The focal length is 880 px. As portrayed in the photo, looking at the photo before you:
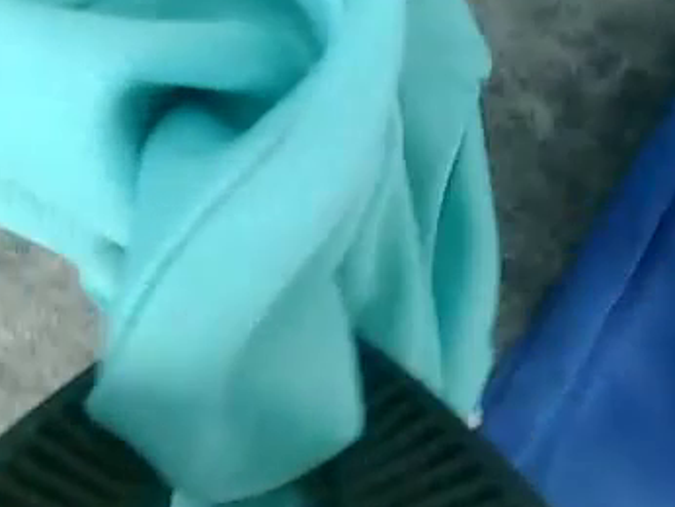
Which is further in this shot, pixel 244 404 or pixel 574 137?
pixel 574 137

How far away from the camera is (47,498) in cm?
9.2

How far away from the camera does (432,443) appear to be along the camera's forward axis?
0.334ft

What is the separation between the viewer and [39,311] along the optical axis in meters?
0.182

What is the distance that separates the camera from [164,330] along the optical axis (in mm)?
96

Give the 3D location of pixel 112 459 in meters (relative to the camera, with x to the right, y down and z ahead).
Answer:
(-0.025, 0.023, 0.100)

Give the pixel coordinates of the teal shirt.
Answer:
(184, 116)

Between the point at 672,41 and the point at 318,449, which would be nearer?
the point at 318,449

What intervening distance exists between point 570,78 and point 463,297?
53 mm

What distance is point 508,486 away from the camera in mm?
95

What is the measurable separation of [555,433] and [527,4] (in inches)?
3.22

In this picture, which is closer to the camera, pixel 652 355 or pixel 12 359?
pixel 652 355

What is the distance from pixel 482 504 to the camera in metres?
0.094

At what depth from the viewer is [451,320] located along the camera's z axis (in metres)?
0.144

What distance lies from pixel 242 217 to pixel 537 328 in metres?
0.099

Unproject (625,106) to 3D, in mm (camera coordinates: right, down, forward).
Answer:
(55, -28, 170)

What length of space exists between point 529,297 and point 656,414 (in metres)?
0.034

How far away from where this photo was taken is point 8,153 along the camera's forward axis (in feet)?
0.400
